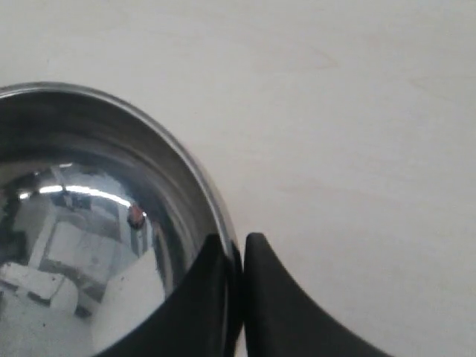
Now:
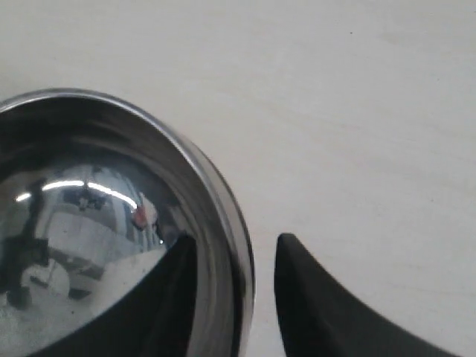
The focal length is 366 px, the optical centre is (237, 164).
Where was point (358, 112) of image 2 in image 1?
out of view
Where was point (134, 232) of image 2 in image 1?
moved
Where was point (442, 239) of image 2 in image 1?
out of view
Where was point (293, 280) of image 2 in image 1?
on the gripper
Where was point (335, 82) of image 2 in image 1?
out of view
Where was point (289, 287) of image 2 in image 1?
on the gripper
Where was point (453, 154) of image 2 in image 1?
out of view
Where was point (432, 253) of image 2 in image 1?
out of view
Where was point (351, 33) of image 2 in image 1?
out of view
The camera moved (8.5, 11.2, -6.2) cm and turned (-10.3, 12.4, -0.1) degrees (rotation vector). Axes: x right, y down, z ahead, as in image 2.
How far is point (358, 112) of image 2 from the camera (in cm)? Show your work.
In image 1: out of view, so can't triangulate
Depth by eye ≈ 20.4 cm
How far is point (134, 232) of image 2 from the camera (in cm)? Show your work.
In image 1: it moved, so can't triangulate
Depth by eye ≈ 15.2 cm
